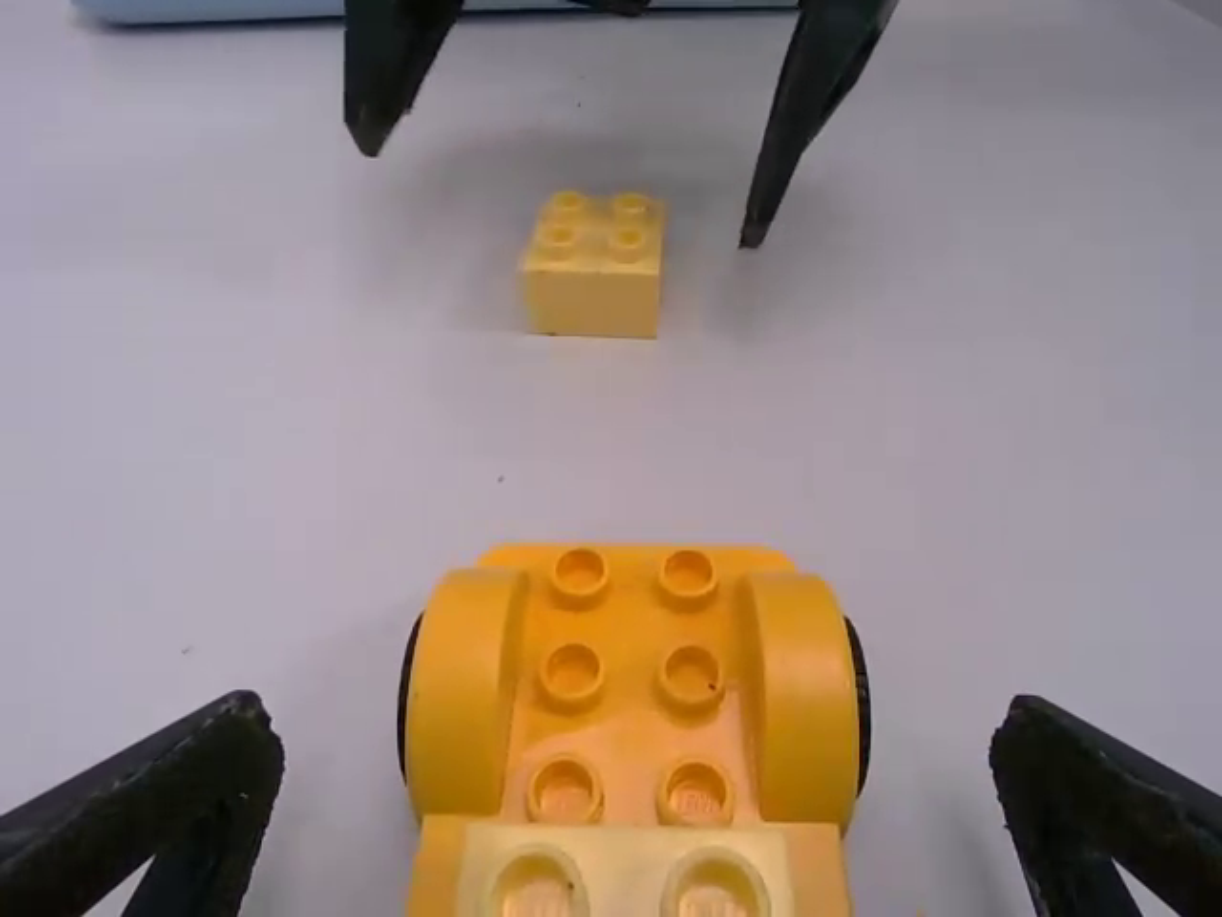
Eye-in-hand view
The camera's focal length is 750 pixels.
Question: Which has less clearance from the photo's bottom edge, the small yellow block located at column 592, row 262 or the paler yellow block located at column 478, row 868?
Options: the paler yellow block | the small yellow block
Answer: the paler yellow block

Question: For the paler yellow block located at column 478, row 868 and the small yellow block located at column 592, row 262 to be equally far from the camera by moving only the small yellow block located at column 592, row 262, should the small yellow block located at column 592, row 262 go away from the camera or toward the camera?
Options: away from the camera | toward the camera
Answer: toward the camera

